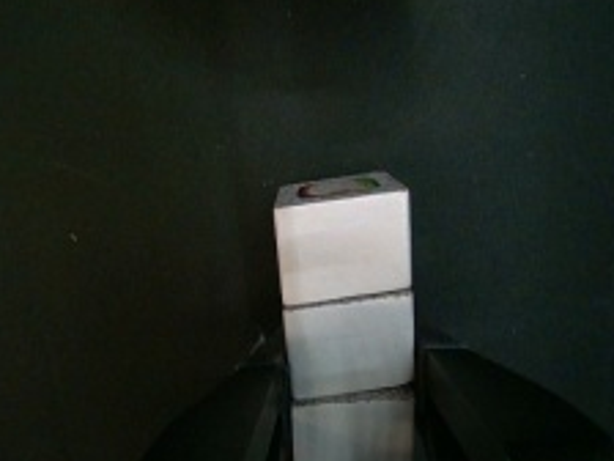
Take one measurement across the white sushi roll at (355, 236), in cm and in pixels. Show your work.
Real size ≈ 3.6 cm
Edge pixels: (277, 247), (408, 229)
Apparent size = √((408 - 277)² + (247 - 229)²) = 132 px
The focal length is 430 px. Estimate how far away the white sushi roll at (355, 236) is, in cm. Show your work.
Distance = focal length × real size / apparent size = 430 × 3.6 / 132 = 11.7 cm
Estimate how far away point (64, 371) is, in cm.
16.3
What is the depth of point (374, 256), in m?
0.118
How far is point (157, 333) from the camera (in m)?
0.163
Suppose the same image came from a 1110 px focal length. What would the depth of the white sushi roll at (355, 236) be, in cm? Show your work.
Distance = focal length × real size / apparent size = 1110 × 3.6 / 132 = 30.3 cm
